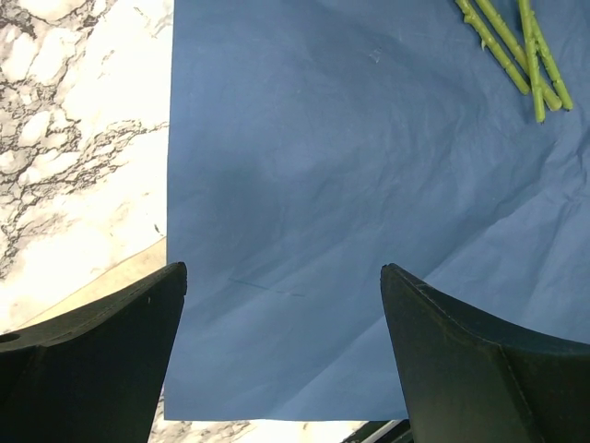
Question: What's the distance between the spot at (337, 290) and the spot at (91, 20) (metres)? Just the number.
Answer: 0.224

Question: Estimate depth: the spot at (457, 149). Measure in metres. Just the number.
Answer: 0.235

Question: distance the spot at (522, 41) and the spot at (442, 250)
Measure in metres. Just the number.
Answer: 0.140

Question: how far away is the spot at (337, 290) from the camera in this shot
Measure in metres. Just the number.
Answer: 0.266

